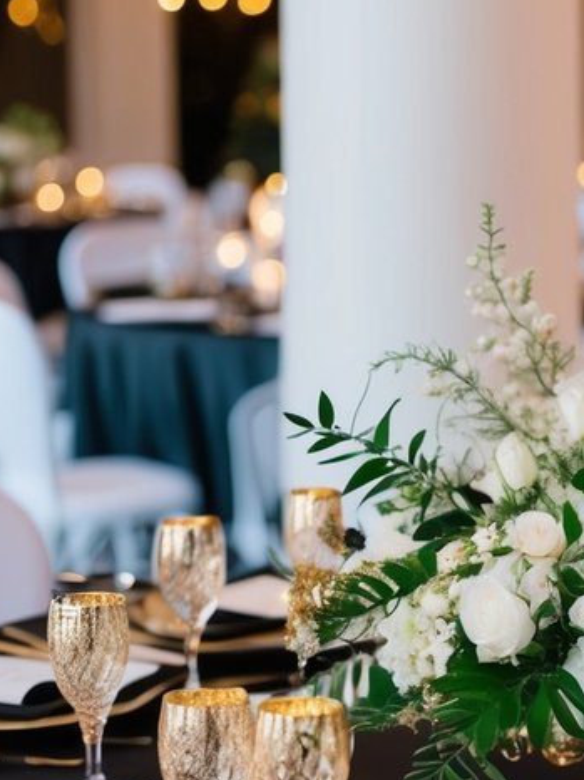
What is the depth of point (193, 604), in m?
2.480
